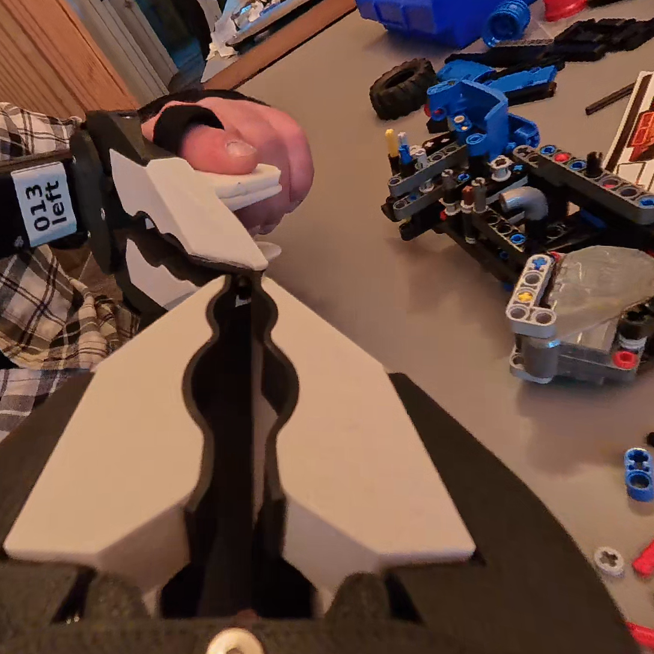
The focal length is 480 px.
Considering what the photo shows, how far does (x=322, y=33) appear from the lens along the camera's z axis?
0.75m

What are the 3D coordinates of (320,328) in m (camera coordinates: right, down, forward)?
(-0.003, 0.000, 0.109)

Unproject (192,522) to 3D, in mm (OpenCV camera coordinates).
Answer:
(-20, 28, 67)

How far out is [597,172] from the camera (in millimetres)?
207

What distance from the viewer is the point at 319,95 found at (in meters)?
0.58

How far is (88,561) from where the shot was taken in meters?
0.06

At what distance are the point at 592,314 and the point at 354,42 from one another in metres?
0.59

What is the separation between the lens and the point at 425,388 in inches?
9.52

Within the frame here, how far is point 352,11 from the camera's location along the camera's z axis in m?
0.76

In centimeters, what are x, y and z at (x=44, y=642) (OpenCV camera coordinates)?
(-3.0, 3.3, 4.6)

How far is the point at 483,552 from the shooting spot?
6.9 cm

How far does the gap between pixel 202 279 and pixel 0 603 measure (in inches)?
4.80

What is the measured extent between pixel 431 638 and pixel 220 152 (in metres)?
0.18

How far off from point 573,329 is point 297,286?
19.2cm

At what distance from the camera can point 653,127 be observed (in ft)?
0.97

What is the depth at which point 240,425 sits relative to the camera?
263 mm
